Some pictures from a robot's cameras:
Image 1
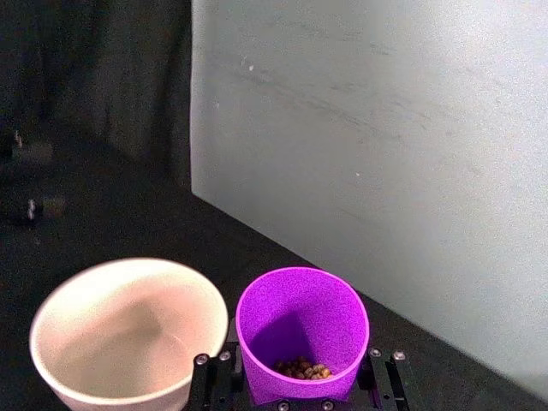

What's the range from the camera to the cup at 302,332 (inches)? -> 6.5
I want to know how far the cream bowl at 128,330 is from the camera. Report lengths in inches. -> 12.0
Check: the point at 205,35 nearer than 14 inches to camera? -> nope
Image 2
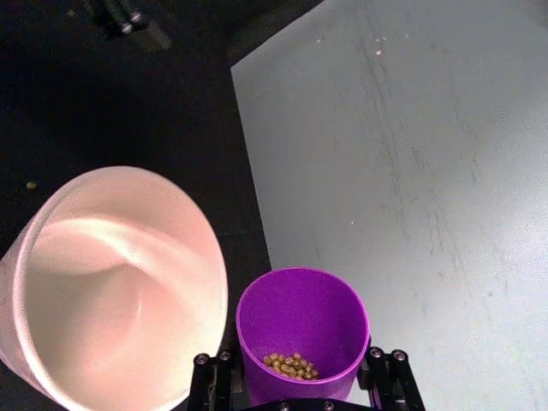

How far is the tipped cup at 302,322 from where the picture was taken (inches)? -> 6.4
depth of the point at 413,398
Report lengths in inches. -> 4.7
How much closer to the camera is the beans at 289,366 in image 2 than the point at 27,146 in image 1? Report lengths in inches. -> 7.1
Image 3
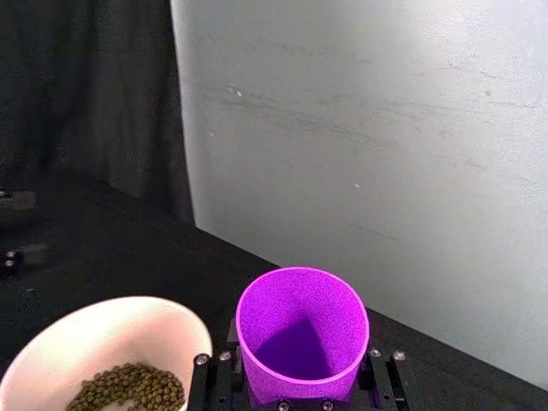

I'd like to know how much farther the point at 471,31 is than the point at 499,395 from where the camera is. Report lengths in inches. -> 7.5
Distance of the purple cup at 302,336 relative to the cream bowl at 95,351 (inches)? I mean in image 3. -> 8.3
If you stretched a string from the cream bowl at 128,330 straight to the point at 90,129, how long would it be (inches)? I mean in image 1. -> 26.8
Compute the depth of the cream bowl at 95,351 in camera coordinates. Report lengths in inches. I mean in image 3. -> 11.1
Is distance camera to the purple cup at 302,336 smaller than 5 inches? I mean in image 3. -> nope
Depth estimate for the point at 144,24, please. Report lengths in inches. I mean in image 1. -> 29.4
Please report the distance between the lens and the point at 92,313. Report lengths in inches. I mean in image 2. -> 8.9
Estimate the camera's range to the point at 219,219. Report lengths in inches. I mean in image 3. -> 38.2
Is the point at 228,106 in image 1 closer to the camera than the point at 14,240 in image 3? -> nope
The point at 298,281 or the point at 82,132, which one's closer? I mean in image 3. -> point at 298,281
